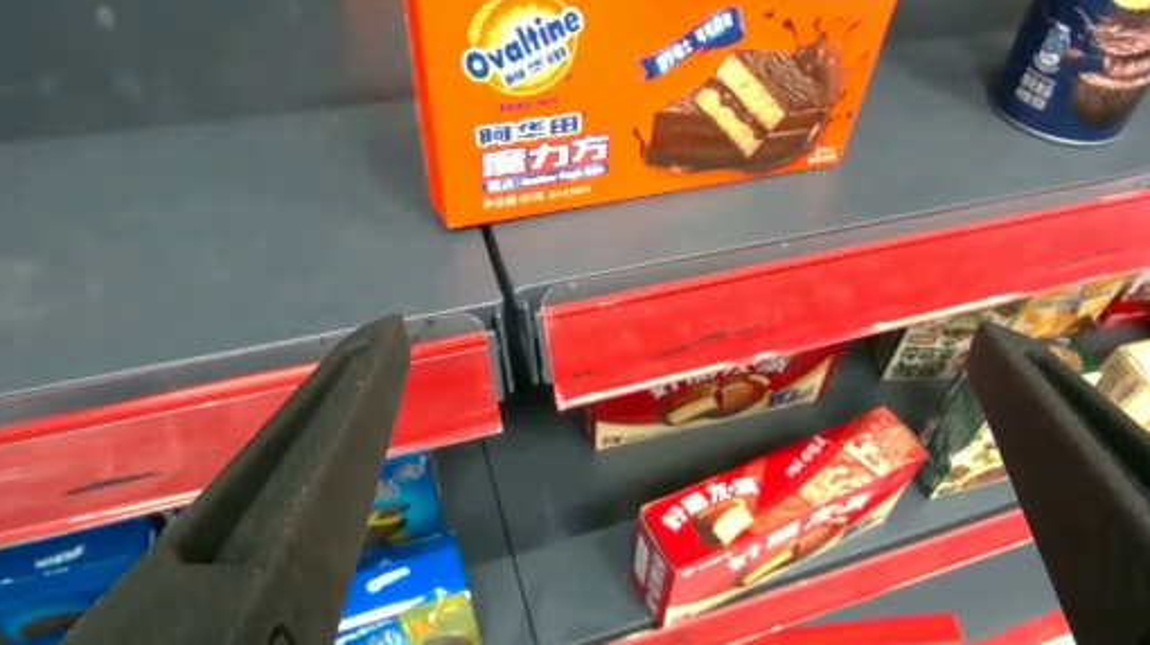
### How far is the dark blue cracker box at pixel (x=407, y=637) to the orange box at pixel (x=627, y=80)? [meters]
0.400m

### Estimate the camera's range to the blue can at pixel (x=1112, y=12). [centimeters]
29.7cm

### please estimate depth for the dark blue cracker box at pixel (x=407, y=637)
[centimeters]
49.2cm

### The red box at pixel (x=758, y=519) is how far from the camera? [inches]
21.1in

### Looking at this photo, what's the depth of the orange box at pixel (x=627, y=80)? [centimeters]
25.1cm

